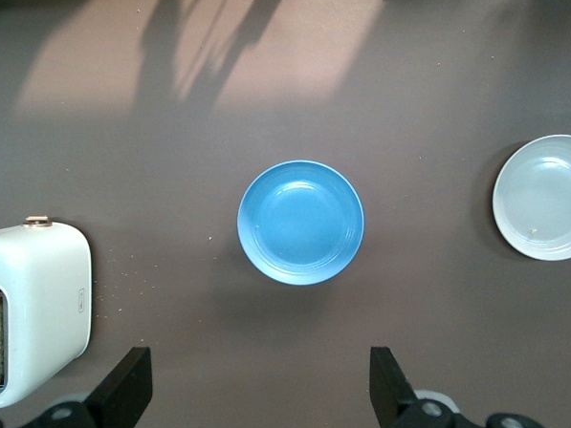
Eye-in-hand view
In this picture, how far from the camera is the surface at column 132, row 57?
About 58.5cm.
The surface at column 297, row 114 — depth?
About 59.2cm.
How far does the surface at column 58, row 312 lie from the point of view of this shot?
About 52.3cm.
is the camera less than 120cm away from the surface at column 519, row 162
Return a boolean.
True
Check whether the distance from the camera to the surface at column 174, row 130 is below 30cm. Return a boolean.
False
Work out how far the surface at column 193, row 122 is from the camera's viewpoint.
About 59.4cm.
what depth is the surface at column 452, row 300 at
About 62.0cm.
